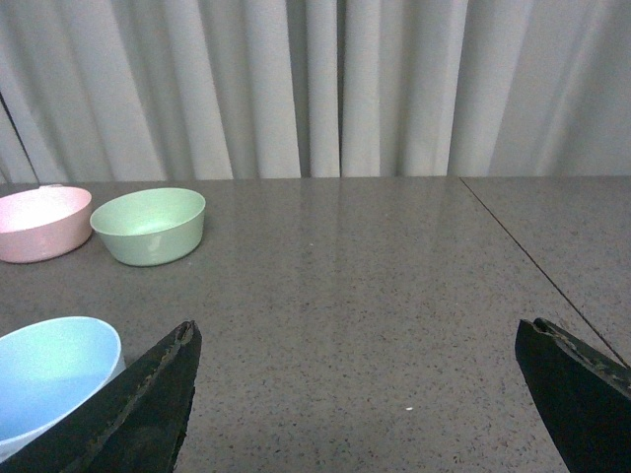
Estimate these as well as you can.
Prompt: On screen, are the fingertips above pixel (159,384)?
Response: Yes.

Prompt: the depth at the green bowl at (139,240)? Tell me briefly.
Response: 0.378 m or so.

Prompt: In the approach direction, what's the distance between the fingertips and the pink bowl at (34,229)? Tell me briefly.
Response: About 0.266 m.

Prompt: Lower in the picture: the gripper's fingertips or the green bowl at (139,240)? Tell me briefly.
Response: In the picture, the gripper's fingertips appear lower than the green bowl at (139,240).

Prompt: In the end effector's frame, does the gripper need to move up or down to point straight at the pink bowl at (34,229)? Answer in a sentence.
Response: For pointing at the pink bowl at (34,229), the required vertical shift in the gripper's frame is down.

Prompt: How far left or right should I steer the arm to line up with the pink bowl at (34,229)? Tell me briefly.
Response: Roughly 0.291 m left for the pink bowl at (34,229).

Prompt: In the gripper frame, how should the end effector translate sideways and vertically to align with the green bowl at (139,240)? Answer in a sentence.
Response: To center the green bowl at (139,240) on the tool axis, the gripper moves 0.180 m left and 0.120 m down.

